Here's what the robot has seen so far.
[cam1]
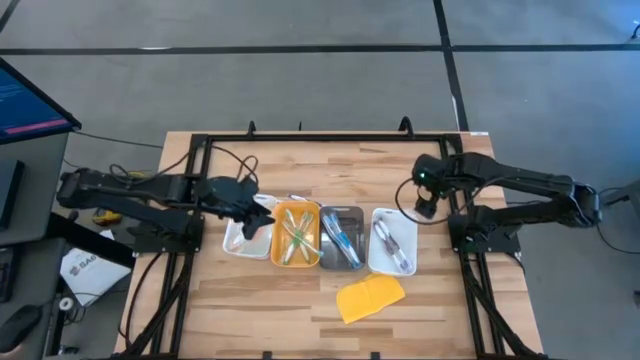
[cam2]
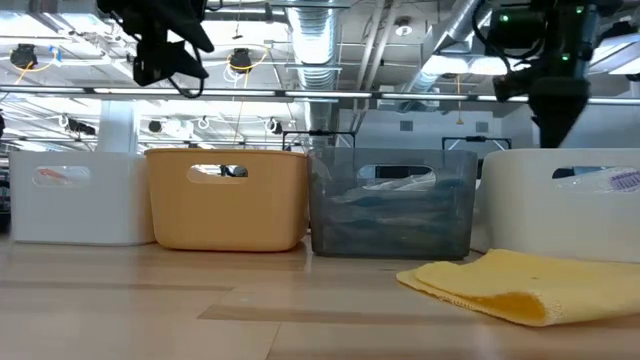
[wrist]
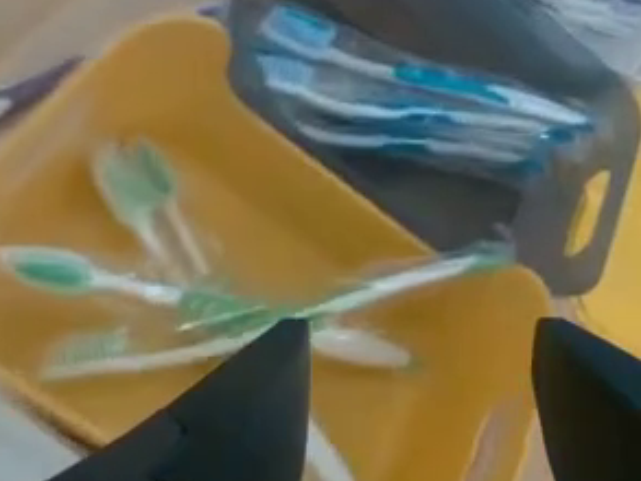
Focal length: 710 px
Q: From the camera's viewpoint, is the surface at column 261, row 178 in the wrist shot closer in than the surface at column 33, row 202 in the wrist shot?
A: No
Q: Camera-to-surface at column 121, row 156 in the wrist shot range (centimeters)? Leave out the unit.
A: 29.4
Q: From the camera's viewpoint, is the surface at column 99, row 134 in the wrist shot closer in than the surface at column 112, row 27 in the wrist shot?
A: Yes
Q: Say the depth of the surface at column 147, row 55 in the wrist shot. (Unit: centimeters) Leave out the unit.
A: 26.1
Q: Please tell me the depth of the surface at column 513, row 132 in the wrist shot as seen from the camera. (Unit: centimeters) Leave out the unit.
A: 35.6
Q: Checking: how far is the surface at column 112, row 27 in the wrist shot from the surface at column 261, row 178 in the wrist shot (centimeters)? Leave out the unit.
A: 10.6
